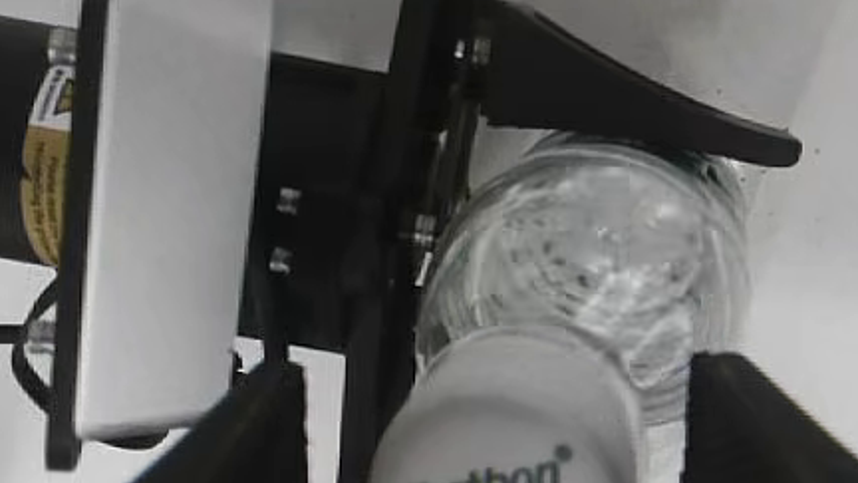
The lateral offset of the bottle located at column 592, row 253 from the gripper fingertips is 17 mm right.
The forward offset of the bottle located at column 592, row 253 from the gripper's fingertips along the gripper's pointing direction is 51 mm.
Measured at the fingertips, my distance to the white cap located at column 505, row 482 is 10 mm.
